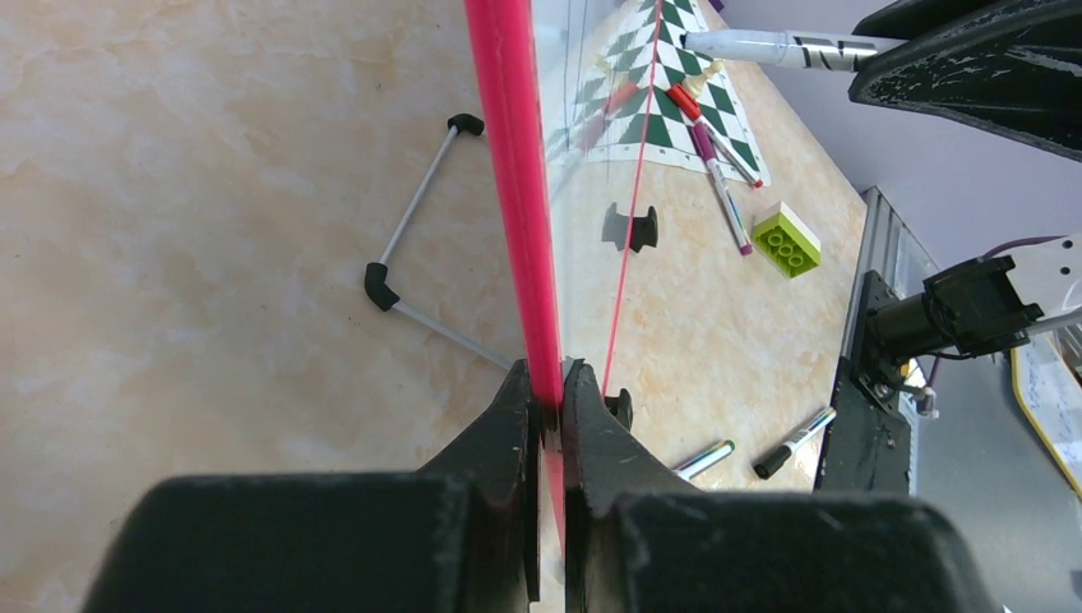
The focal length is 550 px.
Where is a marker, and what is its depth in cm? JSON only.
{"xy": [794, 50], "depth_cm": 16.3}
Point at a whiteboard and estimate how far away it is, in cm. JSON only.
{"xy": [1043, 379], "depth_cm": 97.2}
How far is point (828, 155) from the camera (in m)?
0.820
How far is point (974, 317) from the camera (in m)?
0.502
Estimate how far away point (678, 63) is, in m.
0.592
